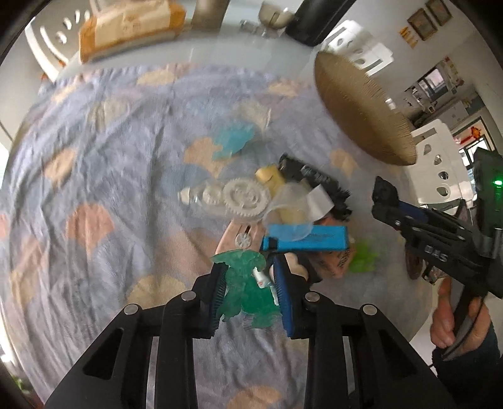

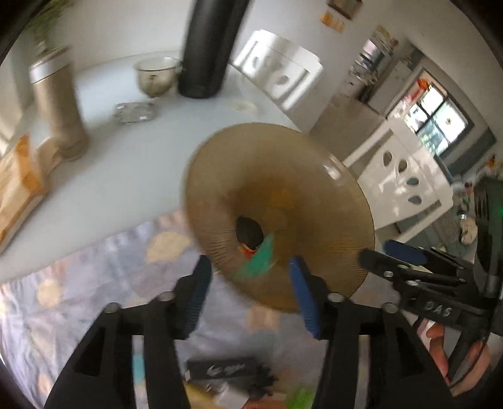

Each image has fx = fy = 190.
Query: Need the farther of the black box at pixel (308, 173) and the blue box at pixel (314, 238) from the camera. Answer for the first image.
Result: The black box
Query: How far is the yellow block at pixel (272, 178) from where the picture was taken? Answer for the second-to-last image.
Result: 7.5 inches
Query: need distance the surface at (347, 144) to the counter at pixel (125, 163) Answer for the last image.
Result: 99.1 inches
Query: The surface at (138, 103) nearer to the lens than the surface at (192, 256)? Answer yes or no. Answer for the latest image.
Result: No
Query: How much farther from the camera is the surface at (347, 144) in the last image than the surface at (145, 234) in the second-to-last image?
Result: 79.2 inches
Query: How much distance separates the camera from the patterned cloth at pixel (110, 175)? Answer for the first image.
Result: 5.7 inches
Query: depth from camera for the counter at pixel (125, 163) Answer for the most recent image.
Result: 10.1 inches
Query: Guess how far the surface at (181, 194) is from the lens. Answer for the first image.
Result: 6.5 inches
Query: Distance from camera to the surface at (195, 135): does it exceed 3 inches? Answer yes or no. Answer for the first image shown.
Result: Yes
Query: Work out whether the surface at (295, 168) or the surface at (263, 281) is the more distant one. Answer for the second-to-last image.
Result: The surface at (295, 168)
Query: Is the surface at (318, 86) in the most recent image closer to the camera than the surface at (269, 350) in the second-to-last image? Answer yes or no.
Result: No
